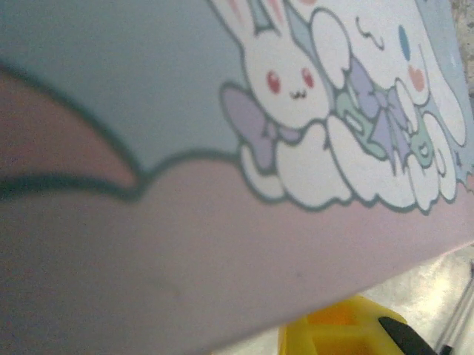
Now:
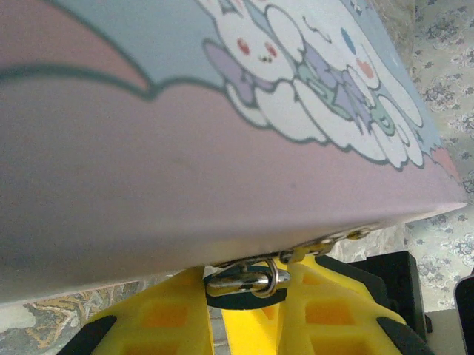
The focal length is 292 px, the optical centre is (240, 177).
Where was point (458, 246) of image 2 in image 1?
out of view
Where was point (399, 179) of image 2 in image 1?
moved
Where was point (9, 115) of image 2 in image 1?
out of view
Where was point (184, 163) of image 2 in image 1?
moved
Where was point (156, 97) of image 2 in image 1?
moved
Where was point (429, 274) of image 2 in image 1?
out of view
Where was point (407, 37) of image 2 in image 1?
out of view
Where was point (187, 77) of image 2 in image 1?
moved
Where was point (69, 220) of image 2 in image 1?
out of view
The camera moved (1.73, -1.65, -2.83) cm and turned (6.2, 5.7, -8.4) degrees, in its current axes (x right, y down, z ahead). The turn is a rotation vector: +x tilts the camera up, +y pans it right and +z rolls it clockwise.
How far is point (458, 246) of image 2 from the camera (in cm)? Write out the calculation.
In image 1: out of view, so can't triangulate
Depth by eye ≈ 54.0 cm
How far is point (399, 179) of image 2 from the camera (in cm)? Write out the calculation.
In image 1: it moved, so can't triangulate
Depth by eye ≈ 8.0 cm
